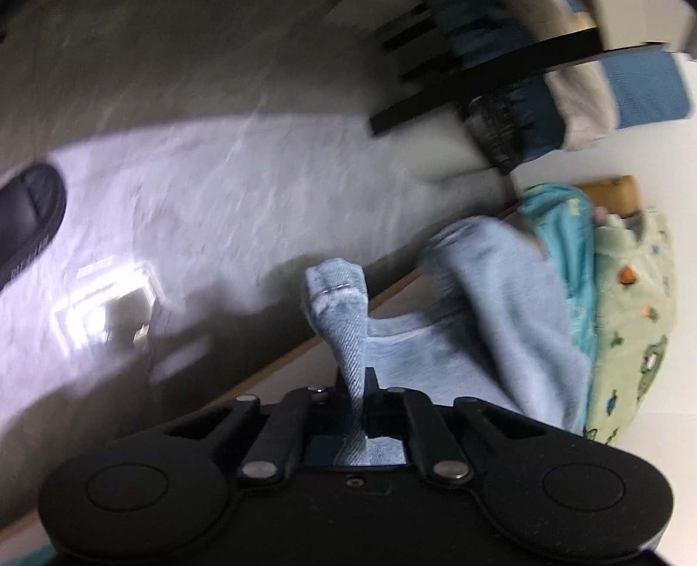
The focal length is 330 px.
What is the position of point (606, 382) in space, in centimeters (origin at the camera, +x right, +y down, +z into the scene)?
(53.1, 17.9, 51.9)

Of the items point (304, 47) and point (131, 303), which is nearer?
point (131, 303)

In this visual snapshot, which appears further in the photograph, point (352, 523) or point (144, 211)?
point (144, 211)

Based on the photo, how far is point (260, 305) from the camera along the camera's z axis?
0.498 meters

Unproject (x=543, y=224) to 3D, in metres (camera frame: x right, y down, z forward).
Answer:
(0.298, -0.117, 0.445)

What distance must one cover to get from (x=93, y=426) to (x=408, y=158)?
0.813m

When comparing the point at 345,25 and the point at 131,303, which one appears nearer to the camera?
the point at 131,303

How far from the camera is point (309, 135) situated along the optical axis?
0.564m

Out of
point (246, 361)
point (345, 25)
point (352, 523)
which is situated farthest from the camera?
point (345, 25)

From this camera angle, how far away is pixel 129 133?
0.348 metres

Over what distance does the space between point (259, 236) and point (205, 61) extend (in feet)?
1.150

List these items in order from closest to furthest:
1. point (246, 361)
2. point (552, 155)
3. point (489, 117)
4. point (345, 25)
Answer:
point (246, 361) < point (489, 117) < point (345, 25) < point (552, 155)

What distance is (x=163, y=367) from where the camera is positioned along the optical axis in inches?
15.37

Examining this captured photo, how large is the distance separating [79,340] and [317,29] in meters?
0.792

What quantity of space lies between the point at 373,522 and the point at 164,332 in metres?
0.442

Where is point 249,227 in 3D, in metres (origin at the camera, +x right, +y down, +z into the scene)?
(-0.170, -0.112, 0.488)

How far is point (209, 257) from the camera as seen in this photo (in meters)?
0.443

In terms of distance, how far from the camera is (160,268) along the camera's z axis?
15.48 inches

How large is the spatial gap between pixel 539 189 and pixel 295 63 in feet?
2.125

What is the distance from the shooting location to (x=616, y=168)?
2.495 ft

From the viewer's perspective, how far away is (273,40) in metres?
0.499

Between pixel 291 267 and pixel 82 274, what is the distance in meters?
0.339

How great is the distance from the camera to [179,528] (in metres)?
0.038
